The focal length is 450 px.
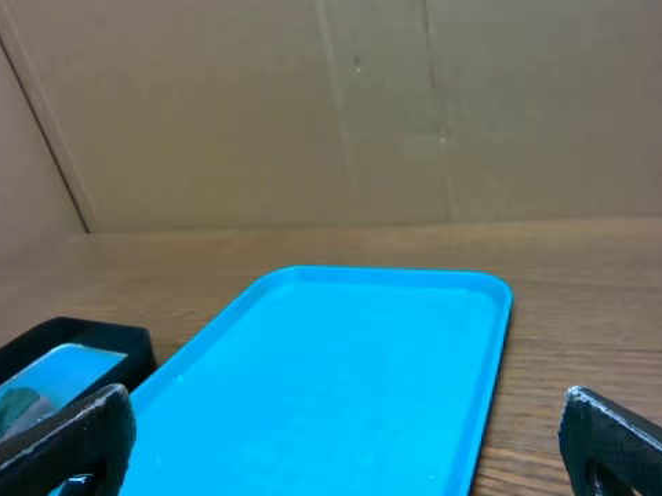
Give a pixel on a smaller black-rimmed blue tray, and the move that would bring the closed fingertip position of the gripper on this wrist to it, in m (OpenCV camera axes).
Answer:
(59, 343), offset (-0.320, 0.078, 0.436)

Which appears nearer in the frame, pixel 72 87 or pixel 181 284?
pixel 181 284

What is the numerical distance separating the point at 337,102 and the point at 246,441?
1.518ft

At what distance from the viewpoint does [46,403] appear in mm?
419

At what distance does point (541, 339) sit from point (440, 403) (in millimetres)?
110

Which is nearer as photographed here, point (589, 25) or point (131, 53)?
point (589, 25)

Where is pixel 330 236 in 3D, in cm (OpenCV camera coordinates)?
(0.0, -1.8, 68.3)

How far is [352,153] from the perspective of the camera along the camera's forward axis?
0.656m

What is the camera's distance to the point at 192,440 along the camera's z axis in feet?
1.161

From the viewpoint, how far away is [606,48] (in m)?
0.467

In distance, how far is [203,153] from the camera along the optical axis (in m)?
0.781

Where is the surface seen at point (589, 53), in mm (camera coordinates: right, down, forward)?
(282, -213, 475)

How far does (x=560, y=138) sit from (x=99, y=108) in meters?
0.787

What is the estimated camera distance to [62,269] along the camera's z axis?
82.2 centimetres

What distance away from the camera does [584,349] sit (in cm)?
34.7

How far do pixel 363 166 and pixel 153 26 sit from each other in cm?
40.5

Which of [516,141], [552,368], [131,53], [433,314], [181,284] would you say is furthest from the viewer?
[131,53]

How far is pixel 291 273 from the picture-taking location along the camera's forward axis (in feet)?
1.838
